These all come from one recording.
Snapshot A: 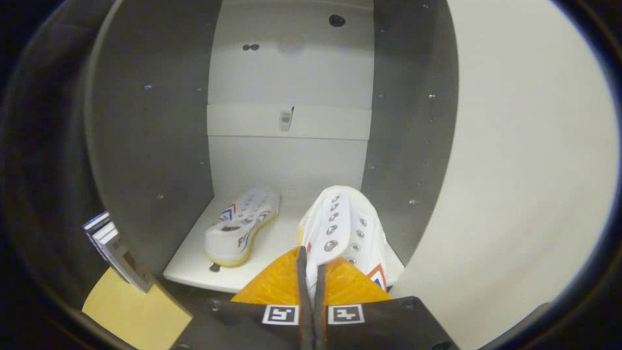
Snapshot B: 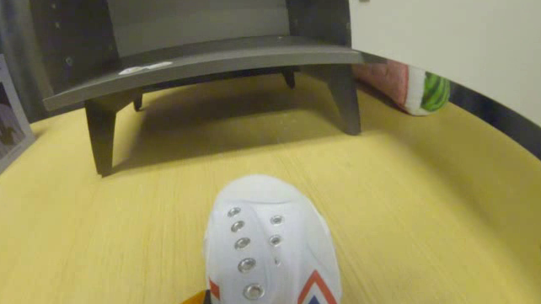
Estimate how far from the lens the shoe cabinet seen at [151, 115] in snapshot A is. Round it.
approx. 8 inches
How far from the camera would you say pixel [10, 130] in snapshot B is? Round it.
approx. 14 inches
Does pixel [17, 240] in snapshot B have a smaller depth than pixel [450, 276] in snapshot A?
no
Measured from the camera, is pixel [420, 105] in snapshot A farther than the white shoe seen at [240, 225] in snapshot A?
no
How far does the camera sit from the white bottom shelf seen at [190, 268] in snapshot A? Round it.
approx. 9 inches
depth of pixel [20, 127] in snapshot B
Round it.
approx. 16 inches
